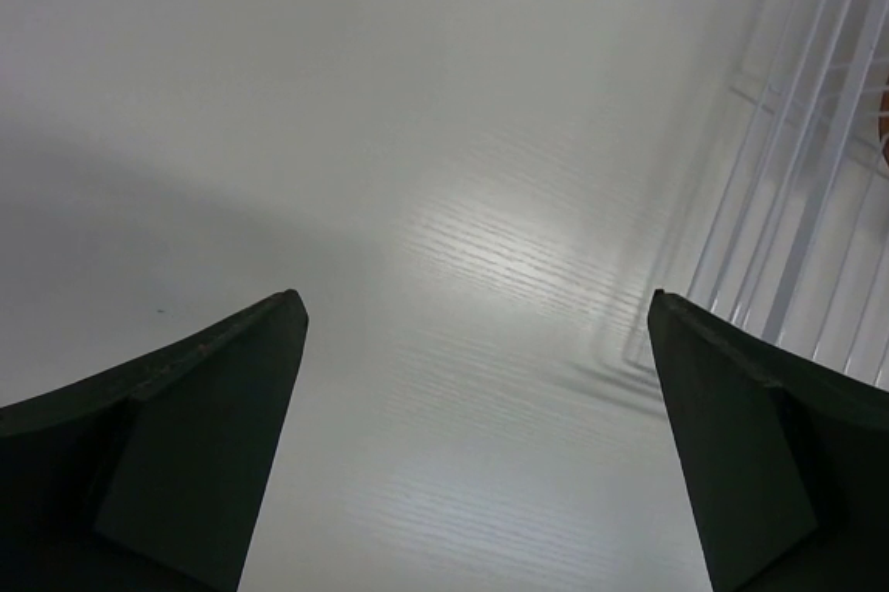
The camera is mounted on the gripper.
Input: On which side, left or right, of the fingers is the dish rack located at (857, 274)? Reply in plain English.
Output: Relative to the end effector, the dish rack located at (857, 274) falls on the right.
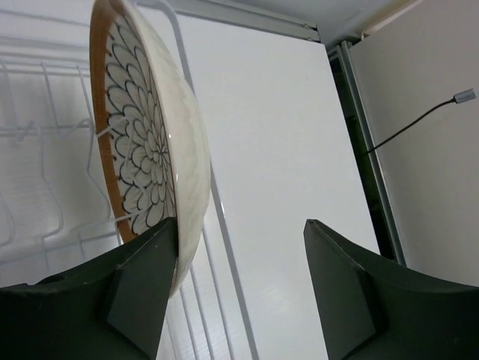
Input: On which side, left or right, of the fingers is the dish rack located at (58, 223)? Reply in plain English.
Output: Relative to the end effector, the dish rack located at (58, 223) falls on the left.
